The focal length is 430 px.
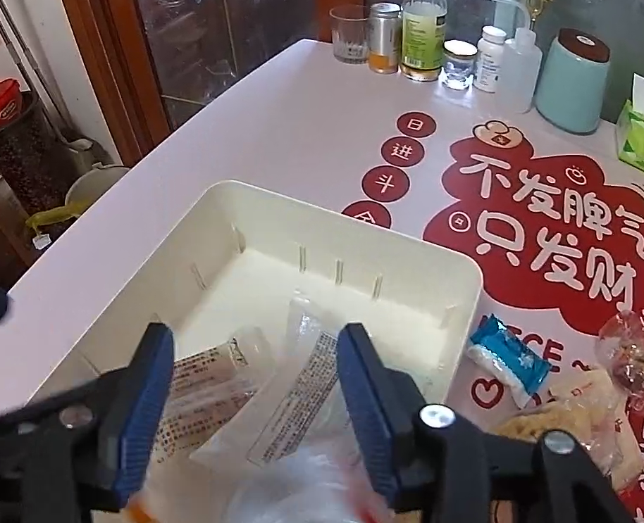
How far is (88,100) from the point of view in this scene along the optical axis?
121.1 centimetres

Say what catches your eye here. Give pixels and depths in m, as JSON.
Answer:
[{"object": "desk", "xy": [296, 103], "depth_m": 0.604}, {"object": "tray", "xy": [401, 251], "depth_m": 0.341}, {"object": "blue packet", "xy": [511, 357], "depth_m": 0.336}]

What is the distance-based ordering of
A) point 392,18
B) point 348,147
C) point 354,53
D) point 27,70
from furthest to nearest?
point 27,70, point 354,53, point 392,18, point 348,147

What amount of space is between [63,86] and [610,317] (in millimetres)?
1594

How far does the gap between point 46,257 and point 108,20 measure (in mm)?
903

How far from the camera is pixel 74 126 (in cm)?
134.3

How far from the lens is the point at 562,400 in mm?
317

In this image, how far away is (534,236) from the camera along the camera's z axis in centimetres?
44.1

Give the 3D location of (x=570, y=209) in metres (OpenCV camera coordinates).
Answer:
(0.309, -0.055, 0.466)

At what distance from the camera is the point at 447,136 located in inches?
21.69

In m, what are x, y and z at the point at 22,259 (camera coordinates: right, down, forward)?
(-0.981, 0.013, 1.181)

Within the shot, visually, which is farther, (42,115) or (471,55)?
(42,115)

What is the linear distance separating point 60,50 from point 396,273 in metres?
1.327

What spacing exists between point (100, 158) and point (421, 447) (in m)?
1.591

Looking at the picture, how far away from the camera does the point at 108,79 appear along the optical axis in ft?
3.576

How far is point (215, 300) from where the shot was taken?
1.299 ft

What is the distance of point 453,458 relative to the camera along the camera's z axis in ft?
0.234

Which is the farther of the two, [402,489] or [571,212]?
[571,212]
